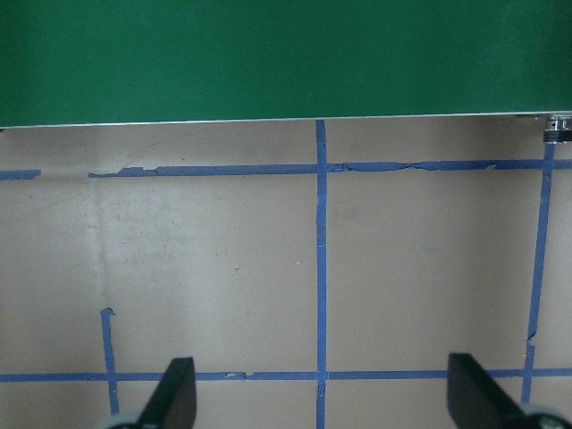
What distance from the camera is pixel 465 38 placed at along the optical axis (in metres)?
0.352

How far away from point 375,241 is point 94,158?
0.319m

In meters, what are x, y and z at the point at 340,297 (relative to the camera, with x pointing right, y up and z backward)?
(0.058, -0.094, -0.468)

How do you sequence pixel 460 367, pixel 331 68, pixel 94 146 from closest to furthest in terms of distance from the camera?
pixel 460 367
pixel 331 68
pixel 94 146

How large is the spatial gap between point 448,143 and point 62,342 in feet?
1.612

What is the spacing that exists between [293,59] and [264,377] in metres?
0.353

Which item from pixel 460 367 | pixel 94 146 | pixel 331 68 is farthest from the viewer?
pixel 94 146

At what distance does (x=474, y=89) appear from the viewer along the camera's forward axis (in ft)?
1.172

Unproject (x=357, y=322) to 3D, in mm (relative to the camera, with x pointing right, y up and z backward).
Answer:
(77, -124, -472)

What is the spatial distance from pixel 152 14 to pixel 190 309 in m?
0.305

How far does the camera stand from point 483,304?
0.466 meters

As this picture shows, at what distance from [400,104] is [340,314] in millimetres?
241

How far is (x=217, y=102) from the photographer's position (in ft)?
1.187

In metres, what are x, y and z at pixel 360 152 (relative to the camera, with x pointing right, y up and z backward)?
(0.075, 0.065, -0.439)

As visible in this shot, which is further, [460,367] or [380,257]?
[380,257]

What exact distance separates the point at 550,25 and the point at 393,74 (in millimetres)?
139

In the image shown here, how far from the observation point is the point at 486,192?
0.444 meters

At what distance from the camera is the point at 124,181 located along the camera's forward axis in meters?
0.449

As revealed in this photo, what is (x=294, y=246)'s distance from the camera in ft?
1.504

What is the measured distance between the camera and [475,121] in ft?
1.416

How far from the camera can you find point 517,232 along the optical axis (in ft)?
1.481

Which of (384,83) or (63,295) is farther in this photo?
(63,295)

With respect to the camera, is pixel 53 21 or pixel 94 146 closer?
pixel 53 21
